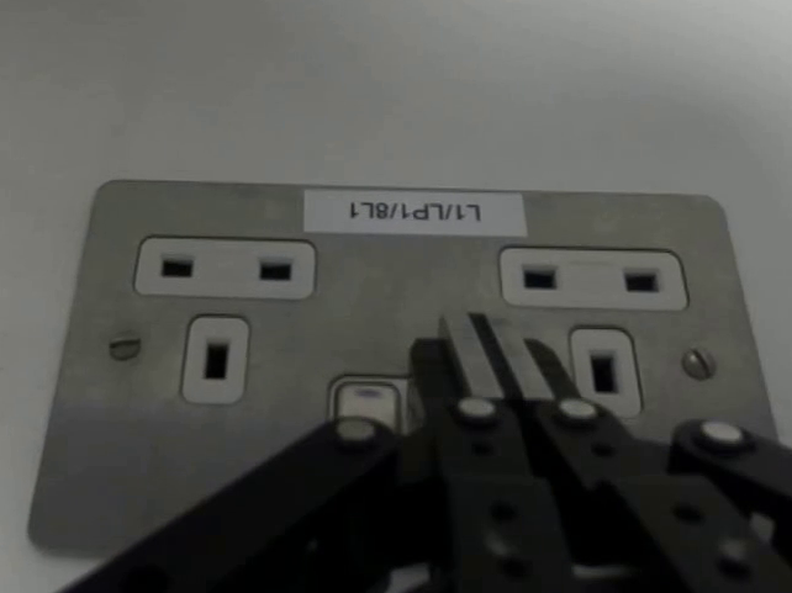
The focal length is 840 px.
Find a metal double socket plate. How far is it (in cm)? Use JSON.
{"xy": [175, 465], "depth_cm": 16.8}
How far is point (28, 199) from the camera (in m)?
0.201
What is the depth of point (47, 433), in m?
0.172
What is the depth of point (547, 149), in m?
0.205
